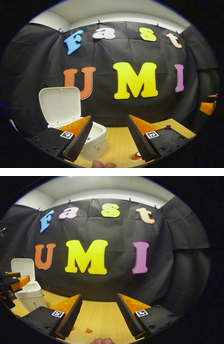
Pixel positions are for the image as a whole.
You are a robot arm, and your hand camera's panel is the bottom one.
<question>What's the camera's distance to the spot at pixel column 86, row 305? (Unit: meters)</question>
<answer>around 0.54 meters</answer>
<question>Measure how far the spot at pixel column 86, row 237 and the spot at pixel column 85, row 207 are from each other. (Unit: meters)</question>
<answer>around 0.50 meters</answer>
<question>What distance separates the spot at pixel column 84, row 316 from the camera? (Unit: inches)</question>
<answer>around 15 inches</answer>
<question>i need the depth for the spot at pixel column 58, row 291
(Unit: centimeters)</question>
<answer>around 55 centimeters</answer>
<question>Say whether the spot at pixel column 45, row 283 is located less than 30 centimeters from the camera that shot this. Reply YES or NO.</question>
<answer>NO</answer>
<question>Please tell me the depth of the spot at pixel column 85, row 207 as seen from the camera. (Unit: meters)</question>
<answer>around 0.63 meters</answer>
